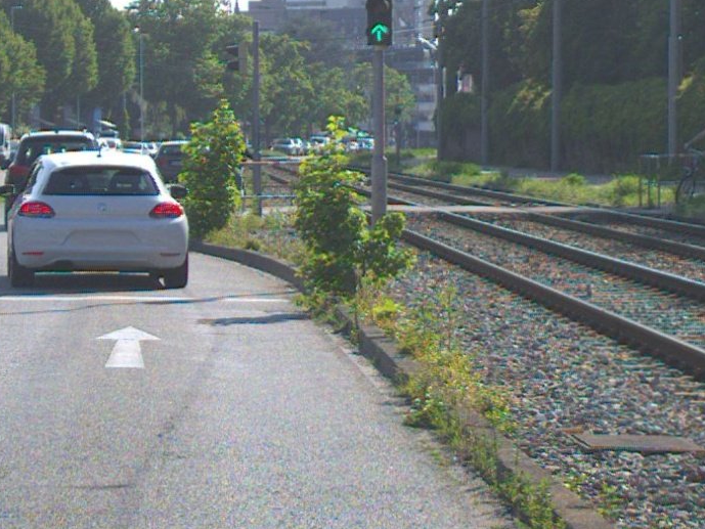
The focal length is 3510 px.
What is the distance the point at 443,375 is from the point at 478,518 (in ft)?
24.2

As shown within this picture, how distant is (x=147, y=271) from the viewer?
34.3m

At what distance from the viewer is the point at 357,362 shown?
25353 millimetres

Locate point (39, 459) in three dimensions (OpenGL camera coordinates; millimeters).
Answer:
(-1551, -965, -17344)

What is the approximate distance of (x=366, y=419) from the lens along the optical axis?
19958 mm

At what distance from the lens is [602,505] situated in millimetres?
14376

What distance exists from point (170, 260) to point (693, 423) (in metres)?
15.1

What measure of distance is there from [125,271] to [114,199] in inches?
28.4

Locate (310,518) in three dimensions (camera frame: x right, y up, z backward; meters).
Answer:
(-0.18, -1.07, -14.89)

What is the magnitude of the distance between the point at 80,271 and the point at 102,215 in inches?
23.5

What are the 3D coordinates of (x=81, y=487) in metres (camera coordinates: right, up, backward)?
(-1.23, -1.01, -15.91)

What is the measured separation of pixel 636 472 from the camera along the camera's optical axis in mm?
16486

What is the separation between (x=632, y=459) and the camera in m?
17.0

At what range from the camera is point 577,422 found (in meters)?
19.2

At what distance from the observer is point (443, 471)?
670 inches

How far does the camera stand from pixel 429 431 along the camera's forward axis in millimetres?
19260

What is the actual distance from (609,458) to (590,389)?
5.25 metres

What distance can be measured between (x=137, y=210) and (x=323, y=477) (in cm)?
1781
